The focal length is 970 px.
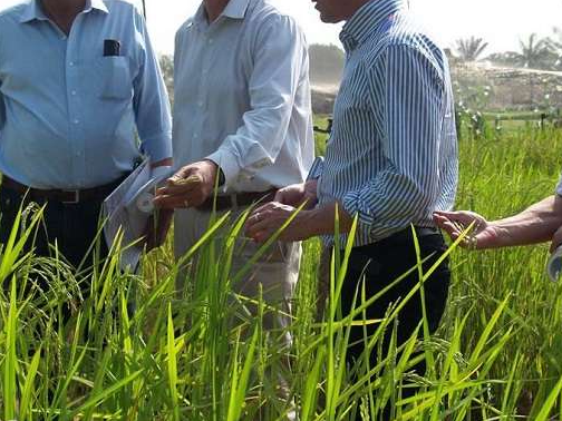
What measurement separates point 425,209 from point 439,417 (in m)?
0.77

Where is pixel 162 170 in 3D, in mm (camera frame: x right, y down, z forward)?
(-326, -109, 2680)

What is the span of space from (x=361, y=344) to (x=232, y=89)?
0.86m

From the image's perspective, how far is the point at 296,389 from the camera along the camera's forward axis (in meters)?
1.43

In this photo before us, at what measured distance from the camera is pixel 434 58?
75.8 inches

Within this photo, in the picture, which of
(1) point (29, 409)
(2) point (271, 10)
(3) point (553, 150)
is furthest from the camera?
(3) point (553, 150)

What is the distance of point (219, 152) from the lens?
2.30 meters

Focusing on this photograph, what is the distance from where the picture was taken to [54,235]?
284cm

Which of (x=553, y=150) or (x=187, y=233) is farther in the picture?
(x=553, y=150)

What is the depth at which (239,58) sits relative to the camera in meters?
2.59

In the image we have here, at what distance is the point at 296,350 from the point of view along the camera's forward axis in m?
1.55

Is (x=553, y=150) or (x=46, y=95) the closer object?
(x=46, y=95)

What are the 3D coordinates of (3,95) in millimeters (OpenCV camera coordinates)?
(-841, -351, 2964)

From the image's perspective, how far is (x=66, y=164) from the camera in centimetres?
284

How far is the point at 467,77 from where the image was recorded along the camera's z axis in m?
18.0

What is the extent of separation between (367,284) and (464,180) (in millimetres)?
2418

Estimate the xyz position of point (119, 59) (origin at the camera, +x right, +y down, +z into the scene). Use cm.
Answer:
(-48, -45, 289)

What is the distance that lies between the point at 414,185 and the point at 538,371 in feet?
2.77

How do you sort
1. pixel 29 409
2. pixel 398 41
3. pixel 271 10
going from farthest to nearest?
pixel 271 10 > pixel 398 41 > pixel 29 409

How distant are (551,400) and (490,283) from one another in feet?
6.31

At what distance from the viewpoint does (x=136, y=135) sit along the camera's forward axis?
300cm

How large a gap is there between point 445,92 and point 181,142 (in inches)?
37.1

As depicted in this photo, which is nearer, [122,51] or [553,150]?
[122,51]
